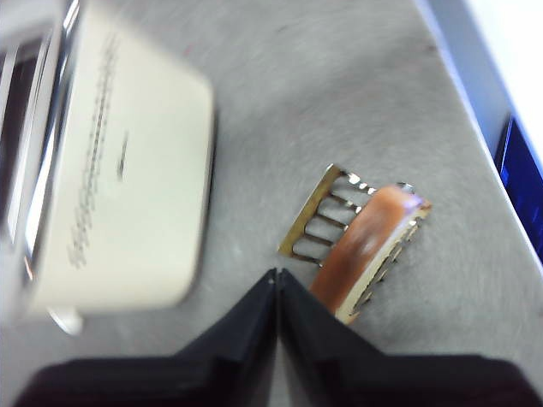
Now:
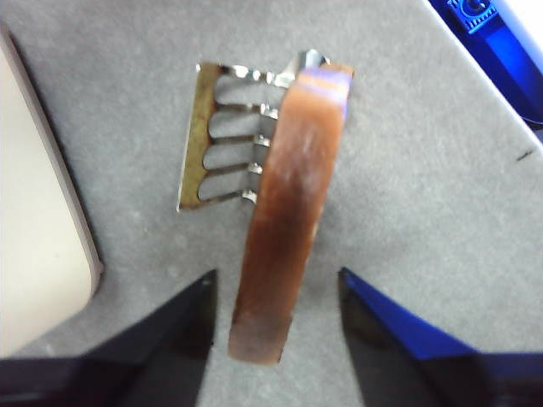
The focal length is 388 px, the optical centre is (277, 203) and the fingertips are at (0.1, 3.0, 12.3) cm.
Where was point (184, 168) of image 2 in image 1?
[289, 229]
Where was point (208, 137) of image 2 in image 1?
[315, 211]
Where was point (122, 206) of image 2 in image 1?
[231, 242]
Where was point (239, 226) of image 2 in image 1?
[309, 285]
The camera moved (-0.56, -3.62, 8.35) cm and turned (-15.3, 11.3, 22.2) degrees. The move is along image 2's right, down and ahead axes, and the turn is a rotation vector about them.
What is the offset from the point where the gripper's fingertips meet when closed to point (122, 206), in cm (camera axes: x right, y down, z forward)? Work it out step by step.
In image 1: (231, 242)
Lens distortion: small
With the camera's turn undone = (231, 242) rotated by (15.3, -11.3, -22.2) degrees = (151, 170)
Shift in y = 170 − 206 = -36 px
Pixels from centre = 170 − 203 = -33 px
Depth = (focal length × move down − pixels from centre × move ahead) ÷ shift = (388 × (-3.62) − (-33) × 8.35) ÷ (-36) = (-1404.56 − (-275.55)) ÷ (-36) = -1129.01 ÷ (-36) = 31.4 cm
Right of the camera = (x − centre x) × depth ÷ focal length = (122 − 277) × 31.4 ÷ 388 = -12.5 cm
Down from the camera = (y − centre y) × depth ÷ focal length = (206 − 203) × 31.4 ÷ 388 = 0.2 cm
Offset = (right, down, depth) − fingertips = (-12.5, 0.2, 31.4) − (0.1, 3.0, 12.3) = (-12.6, -2.8, 19.1) cm
Is that point where the fingertips would close? no
